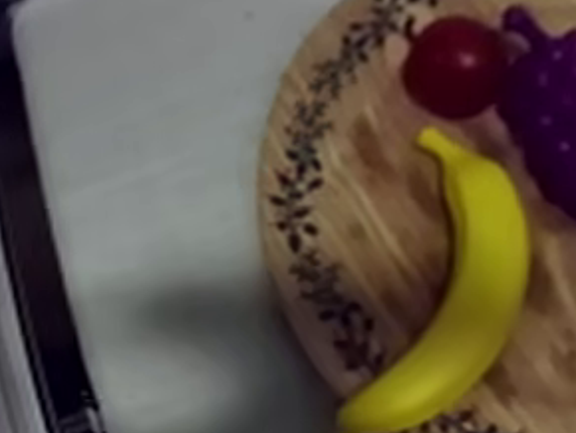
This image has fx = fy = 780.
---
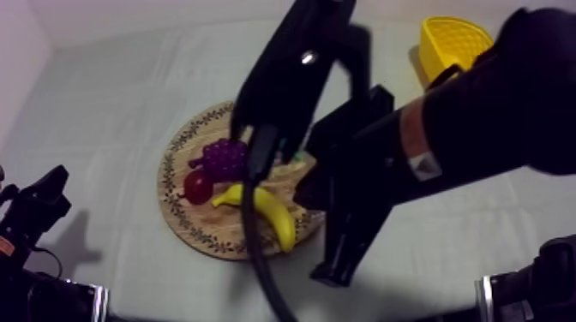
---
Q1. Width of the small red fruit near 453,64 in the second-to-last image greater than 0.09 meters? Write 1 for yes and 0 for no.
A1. 0

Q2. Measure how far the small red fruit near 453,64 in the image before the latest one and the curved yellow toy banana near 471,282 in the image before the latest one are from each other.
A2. 0.102 meters.

